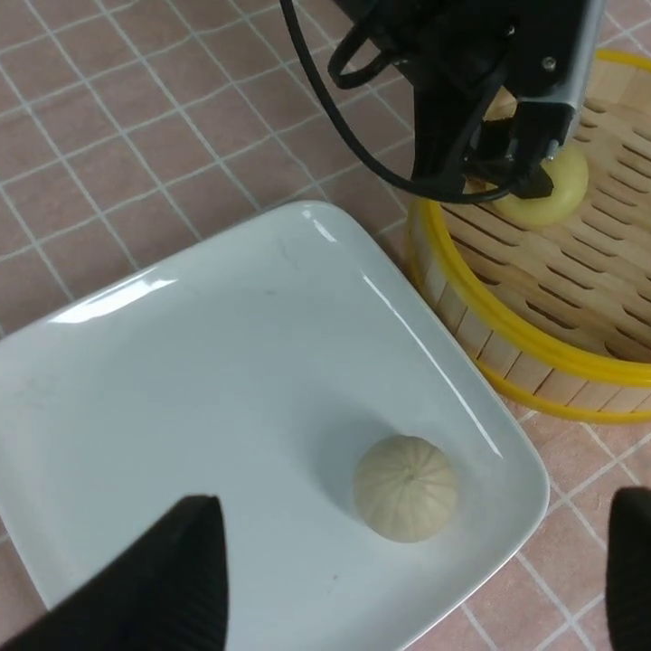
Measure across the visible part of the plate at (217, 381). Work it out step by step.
Real span ~ 24.6 cm
Edges: (30, 577), (470, 361)
Span in pixels = sqrt((470 - 30)**2 + (577 - 361)**2) = 490 px
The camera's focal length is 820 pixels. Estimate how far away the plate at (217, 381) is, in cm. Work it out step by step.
Depth = focal length * real span / span in pixels = 820 * 24.6 / 490 = 41.2 cm
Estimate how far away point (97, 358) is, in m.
0.45
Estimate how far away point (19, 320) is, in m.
0.46
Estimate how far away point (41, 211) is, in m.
0.49
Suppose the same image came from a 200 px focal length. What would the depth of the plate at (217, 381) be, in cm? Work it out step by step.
Depth = focal length * real span / span in pixels = 200 * 24.6 / 490 = 10.0 cm
